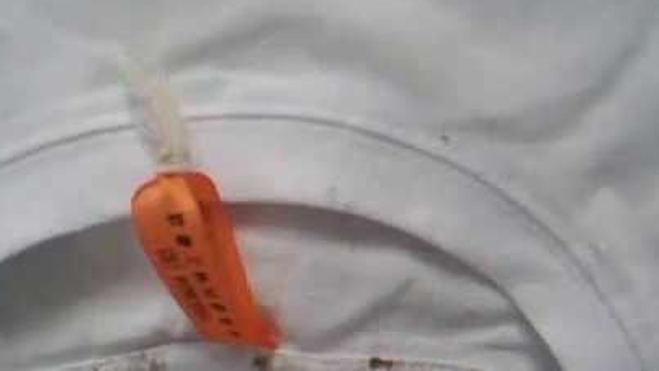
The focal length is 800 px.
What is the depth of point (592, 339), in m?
0.180
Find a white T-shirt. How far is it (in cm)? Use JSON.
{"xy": [520, 136], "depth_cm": 17.1}
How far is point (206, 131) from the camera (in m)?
0.170
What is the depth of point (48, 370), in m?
0.188
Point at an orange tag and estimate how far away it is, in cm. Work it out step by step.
Pixel: (183, 223)
Opposite edges: (165, 283), (237, 252)
Size in the image = √((237 − 165)² + (283 − 252)²) = 78 px
Actual size ≈ 1.6 cm
Distance from the camera = focal length × actual size / size in the image = 800 × 1.6 / 78 = 16.4 cm
